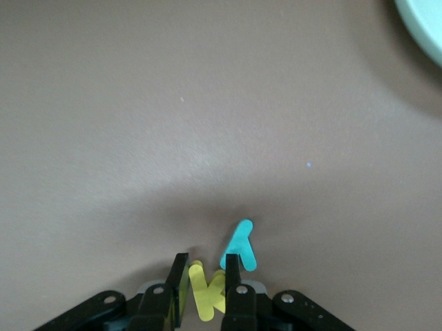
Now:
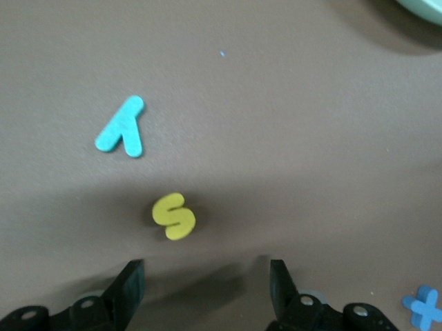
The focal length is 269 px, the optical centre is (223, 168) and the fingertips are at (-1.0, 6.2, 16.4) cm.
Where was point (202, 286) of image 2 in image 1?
out of view
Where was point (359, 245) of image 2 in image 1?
out of view
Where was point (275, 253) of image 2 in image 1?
out of view
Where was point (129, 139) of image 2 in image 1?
[245, 257]
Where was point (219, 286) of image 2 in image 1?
out of view
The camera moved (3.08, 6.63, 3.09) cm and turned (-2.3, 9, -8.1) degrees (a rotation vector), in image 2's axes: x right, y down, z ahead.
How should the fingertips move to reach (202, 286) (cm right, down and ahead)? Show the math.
In image 1: out of view, so can't triangulate
Estimated depth ~ 15.8 cm
Right of the camera = (x - centre x) * depth / focal length = (202 - 223) * 15.8 / 269 = -1.2 cm
Down from the camera = (y - centre y) * depth / focal length = (286 - 168) * 15.8 / 269 = 6.9 cm
Offset = (right, down, depth) - fingertips = (-1.2, 6.9, 15.8) - (-1.0, 6.2, 16.4) = (-0.2, 0.7, -0.6) cm
Between the fingers? yes
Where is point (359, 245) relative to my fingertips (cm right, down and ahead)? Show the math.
In image 1: out of view, so can't triangulate
Estimated depth ~ 18.3 cm
Right of the camera ~ 9.4 cm
Down from the camera ~ 5.3 cm
Offset = (right, down, depth) - fingertips = (9.4, 5.3, 18.3) - (-1.0, 6.2, 16.4) = (10.4, -0.9, 1.9) cm
Between the fingers? no
